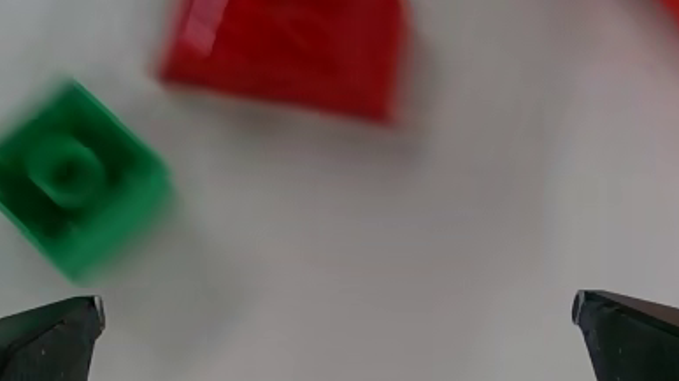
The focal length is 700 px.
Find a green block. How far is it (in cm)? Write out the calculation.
Position in the image: (79, 185)
Edge pixels: (20, 124), (133, 237)
Size in pixels = sqrt((133 - 20)^2 + (237 - 124)^2) = 160 px
Real size ≈ 3.8 cm
Depth = focal length * real size / size in pixels = 700 * 3.8 / 160 = 16.6 cm
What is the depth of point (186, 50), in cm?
18.0
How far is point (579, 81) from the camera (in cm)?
19.2
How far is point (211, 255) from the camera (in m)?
0.179
